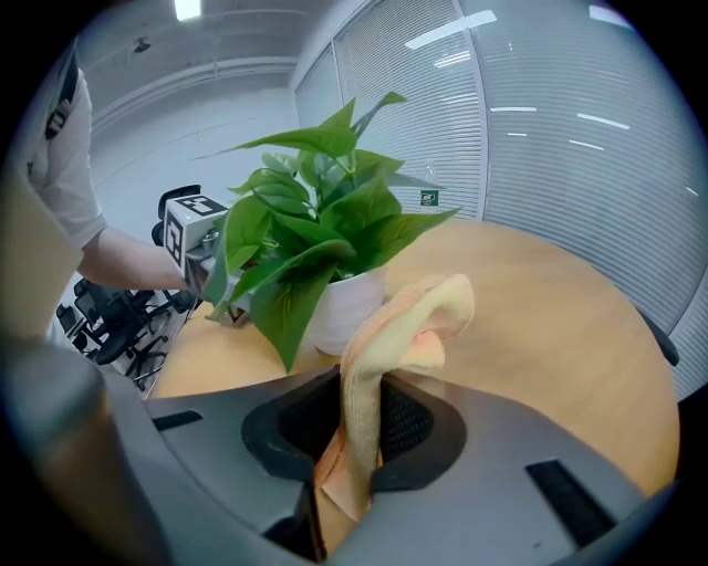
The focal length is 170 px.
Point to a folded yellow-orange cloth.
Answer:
(383, 344)

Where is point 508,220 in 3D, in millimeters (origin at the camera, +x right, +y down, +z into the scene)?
(676, -278, 571)

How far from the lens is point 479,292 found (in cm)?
22.2

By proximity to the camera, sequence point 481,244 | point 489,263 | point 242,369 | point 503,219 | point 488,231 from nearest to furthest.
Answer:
point 242,369
point 489,263
point 481,244
point 488,231
point 503,219

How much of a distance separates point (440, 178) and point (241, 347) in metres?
1.046

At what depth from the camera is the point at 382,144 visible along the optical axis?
944 mm

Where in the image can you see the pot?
[351, 304]

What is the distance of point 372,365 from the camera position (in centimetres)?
8.6

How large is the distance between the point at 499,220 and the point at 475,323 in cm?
74.8

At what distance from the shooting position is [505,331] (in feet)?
0.518

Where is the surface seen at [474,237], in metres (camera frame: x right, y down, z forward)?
(0.339, -0.132, 0.419)

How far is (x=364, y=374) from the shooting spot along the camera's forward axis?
0.085m

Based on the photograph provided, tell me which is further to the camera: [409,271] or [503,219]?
[503,219]

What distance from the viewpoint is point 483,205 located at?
631 mm

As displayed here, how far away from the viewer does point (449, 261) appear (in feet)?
1.023

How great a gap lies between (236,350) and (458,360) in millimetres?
260

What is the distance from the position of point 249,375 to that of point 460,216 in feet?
3.291

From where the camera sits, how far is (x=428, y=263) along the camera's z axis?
31.5 cm

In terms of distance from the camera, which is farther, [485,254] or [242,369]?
[485,254]
